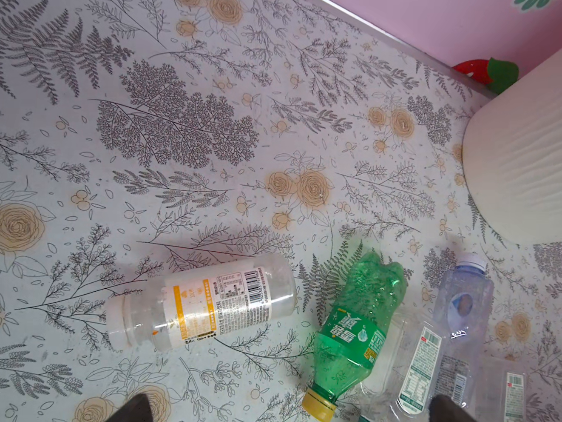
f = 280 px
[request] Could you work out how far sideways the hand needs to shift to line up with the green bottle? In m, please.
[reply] 0.059 to the right
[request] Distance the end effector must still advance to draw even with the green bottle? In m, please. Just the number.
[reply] 0.143
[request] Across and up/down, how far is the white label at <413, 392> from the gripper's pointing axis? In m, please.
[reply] 0.119 to the right, then 0.153 down
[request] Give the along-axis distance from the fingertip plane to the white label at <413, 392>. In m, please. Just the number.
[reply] 0.125
